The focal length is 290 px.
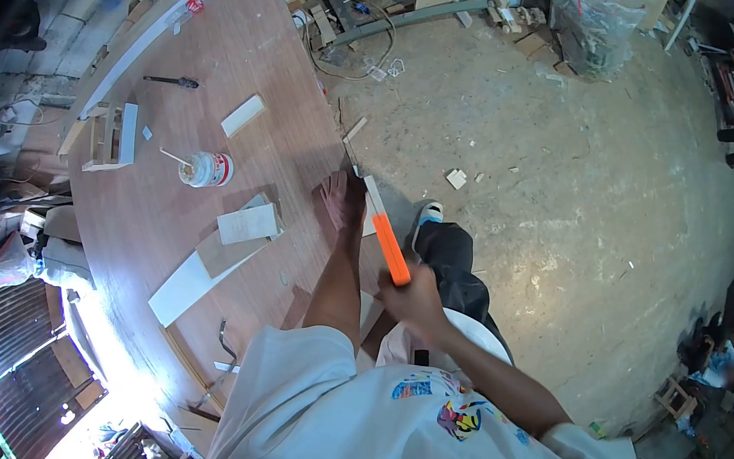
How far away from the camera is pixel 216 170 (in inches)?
22.38

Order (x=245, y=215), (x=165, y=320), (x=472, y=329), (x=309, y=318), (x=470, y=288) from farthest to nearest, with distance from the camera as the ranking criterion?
(x=165, y=320) > (x=245, y=215) > (x=470, y=288) > (x=472, y=329) > (x=309, y=318)

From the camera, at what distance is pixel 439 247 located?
0.823 metres

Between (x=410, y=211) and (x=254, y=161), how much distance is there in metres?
0.878

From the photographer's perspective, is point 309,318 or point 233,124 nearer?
point 309,318

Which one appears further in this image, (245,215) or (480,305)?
(245,215)

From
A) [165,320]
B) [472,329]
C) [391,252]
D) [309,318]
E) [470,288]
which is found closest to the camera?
[309,318]

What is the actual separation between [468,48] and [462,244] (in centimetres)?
111.1

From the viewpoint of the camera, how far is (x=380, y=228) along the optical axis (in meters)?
0.401

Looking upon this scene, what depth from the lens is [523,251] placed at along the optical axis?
52.21 inches

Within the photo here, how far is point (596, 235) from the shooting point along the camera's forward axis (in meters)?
1.276

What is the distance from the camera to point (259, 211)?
59.1 cm

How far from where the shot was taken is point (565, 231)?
4.242 feet

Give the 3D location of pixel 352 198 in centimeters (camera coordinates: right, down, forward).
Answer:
(-2.8, -6.0, 54.8)

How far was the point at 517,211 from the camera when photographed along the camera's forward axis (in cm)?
129.7

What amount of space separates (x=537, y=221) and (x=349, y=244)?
1.204m

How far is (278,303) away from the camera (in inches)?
26.46

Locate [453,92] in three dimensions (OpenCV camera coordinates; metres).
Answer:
(0.423, -0.697, 1.262)

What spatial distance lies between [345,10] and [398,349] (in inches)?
61.83

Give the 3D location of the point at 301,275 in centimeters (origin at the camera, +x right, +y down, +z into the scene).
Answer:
(-15.5, 10.6, 65.5)

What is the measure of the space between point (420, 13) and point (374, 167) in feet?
2.926

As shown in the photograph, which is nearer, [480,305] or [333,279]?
[333,279]

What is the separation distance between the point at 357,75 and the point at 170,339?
1.407m
